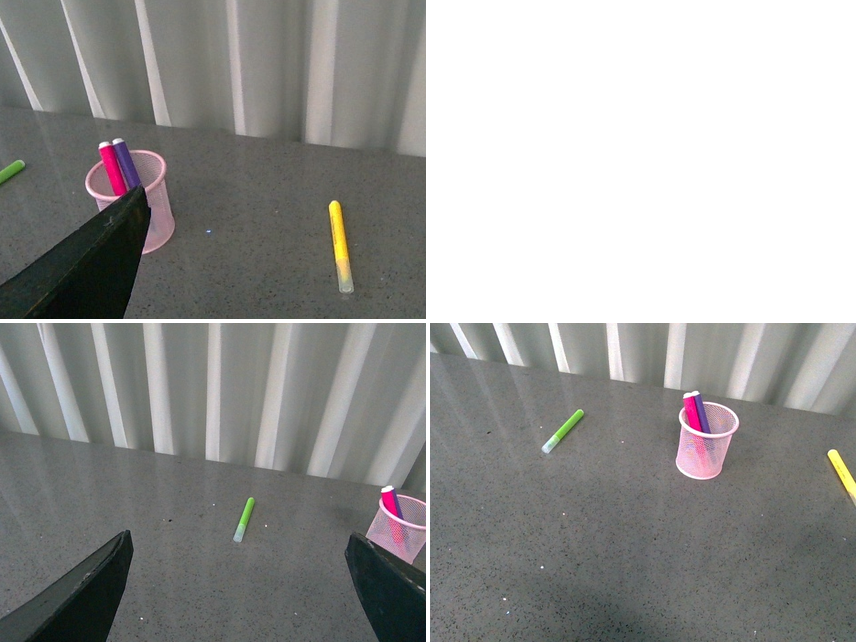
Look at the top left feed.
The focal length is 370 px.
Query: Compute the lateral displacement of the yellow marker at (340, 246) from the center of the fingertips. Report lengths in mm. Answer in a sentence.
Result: The arm's lateral step to align the jaws with the yellow marker at (340, 246) is 85mm to the right.
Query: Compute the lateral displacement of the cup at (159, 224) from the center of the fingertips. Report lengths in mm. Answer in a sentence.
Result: The arm's lateral step to align the jaws with the cup at (159, 224) is 132mm to the left.
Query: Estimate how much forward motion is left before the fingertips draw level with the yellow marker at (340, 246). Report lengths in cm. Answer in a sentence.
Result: The remaining forward travel before the fingers are even with the yellow marker at (340, 246) is 22.0cm.
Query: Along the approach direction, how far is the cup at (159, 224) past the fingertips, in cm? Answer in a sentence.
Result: The approach depth from the fingertips to the cup at (159, 224) is about 23.5cm.
